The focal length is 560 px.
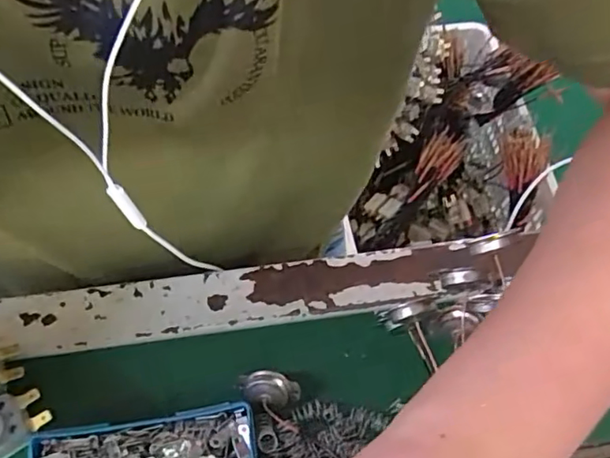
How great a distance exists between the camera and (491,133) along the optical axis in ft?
3.408

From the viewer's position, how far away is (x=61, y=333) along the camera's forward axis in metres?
0.330

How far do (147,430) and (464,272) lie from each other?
0.602ft

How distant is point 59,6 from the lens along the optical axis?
227 mm

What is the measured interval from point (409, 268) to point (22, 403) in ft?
0.798

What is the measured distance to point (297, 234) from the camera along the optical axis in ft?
1.348

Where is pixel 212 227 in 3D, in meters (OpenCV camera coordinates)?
(-0.061, 0.000, 0.372)

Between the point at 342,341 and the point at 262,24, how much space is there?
0.610ft

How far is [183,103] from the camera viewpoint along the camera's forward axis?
28.2 centimetres

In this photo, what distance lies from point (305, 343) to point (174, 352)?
8.2 cm

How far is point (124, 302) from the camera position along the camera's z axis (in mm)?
344

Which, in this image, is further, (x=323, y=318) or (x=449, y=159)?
(x=449, y=159)

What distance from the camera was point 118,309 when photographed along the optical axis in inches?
13.44

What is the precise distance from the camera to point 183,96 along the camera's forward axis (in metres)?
0.277

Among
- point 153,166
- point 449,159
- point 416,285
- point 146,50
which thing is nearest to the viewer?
point 146,50

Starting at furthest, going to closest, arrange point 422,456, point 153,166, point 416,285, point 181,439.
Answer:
point 416,285, point 153,166, point 181,439, point 422,456

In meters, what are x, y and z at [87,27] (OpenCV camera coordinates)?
(-0.087, -0.080, 0.235)

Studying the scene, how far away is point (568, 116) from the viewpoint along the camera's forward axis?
86.8 cm

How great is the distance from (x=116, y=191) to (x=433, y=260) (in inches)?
8.10

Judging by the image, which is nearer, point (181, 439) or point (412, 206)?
point (181, 439)

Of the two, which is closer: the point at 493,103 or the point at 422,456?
the point at 422,456

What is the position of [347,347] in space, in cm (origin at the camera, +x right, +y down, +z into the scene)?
(2.6, 7.3, 34.0)

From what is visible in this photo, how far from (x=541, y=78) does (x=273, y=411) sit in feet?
2.685
